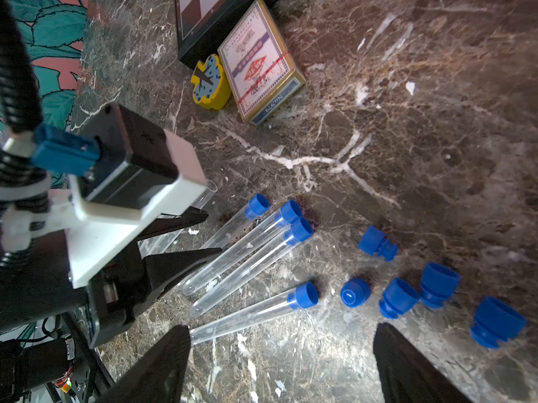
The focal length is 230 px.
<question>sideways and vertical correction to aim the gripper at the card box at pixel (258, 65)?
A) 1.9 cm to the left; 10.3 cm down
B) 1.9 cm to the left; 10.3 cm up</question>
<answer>B)</answer>
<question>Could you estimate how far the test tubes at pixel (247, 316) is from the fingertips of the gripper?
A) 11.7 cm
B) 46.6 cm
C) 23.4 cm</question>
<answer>A)</answer>
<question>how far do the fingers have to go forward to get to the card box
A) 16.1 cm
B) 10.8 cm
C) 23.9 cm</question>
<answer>A)</answer>
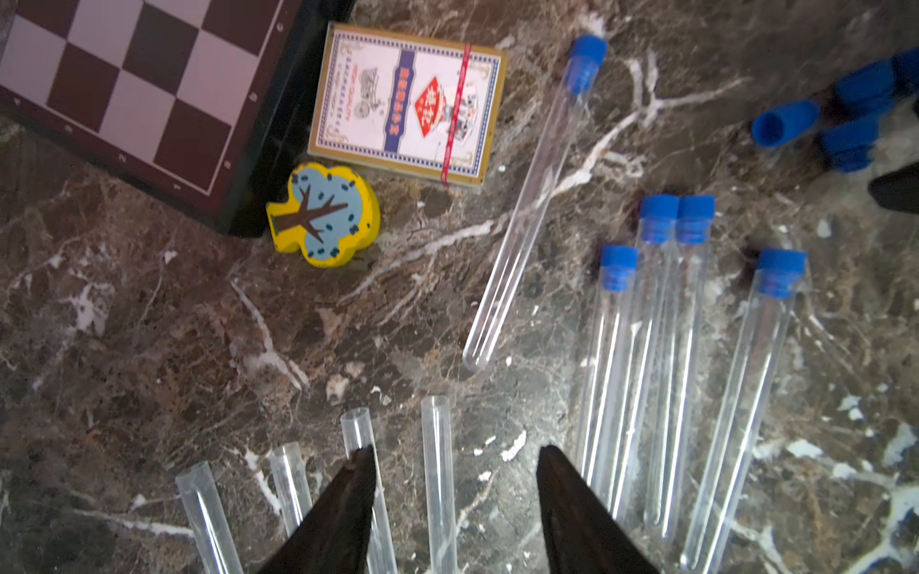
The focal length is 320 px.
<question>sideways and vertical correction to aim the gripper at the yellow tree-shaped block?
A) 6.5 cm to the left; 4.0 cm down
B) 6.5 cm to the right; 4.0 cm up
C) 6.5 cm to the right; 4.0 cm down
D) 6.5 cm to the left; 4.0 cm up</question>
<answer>D)</answer>
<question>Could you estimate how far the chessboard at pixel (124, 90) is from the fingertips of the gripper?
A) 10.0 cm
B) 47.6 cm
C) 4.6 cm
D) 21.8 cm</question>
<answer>D)</answer>
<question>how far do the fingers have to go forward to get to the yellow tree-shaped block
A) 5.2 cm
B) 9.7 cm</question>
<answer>B)</answer>
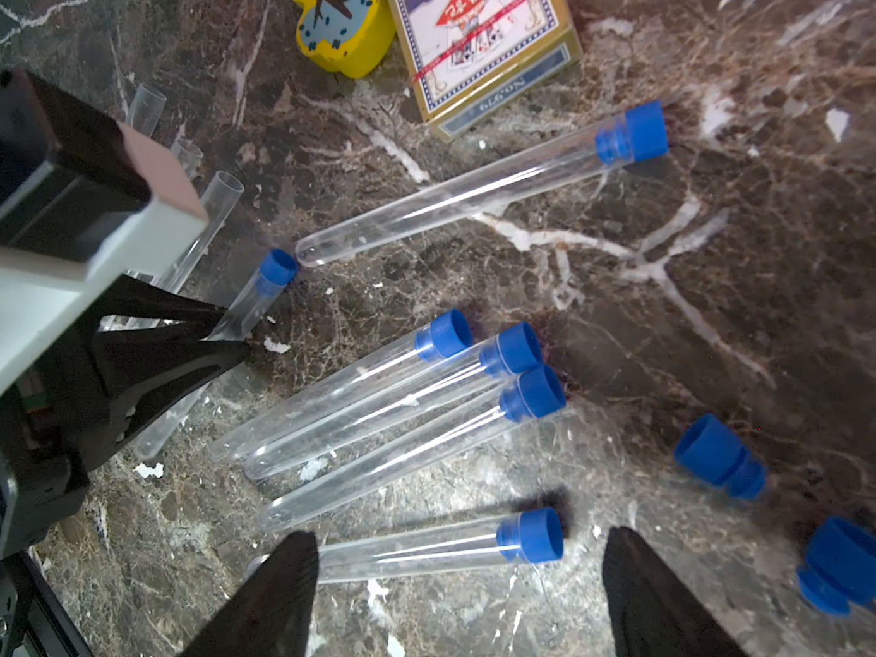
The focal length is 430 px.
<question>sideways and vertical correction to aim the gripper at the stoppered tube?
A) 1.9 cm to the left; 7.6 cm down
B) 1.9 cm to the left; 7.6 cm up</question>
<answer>A)</answer>
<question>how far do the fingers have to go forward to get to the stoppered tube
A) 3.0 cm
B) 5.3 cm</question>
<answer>B)</answer>
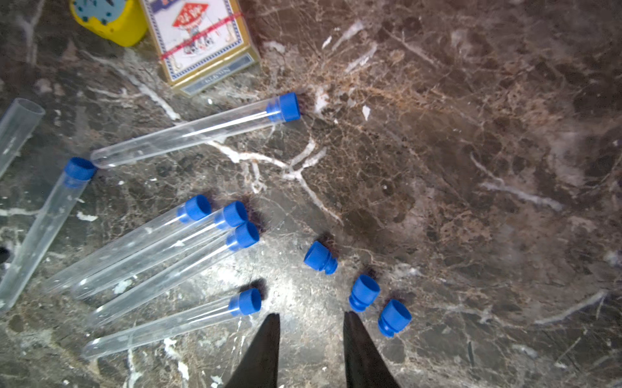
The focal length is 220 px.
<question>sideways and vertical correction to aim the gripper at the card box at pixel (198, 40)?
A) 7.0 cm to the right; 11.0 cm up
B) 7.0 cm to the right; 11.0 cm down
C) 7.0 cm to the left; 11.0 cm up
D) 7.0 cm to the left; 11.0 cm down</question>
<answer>C)</answer>
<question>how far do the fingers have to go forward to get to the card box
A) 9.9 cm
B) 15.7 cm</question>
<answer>A)</answer>
